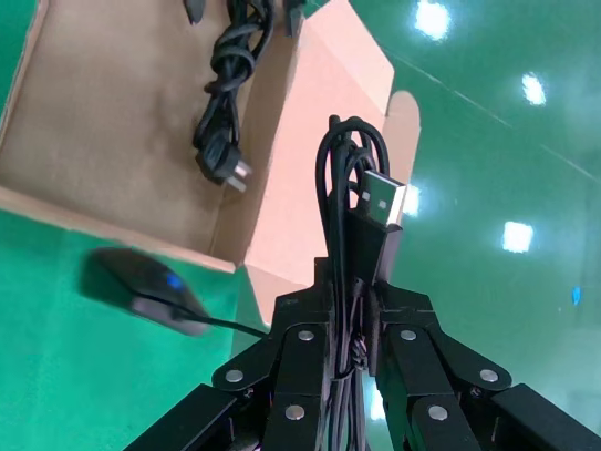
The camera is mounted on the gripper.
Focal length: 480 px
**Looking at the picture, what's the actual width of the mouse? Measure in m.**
approximately 0.045 metres

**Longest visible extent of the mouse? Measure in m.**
approximately 0.098 metres

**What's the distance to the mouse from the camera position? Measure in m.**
approximately 0.367 metres

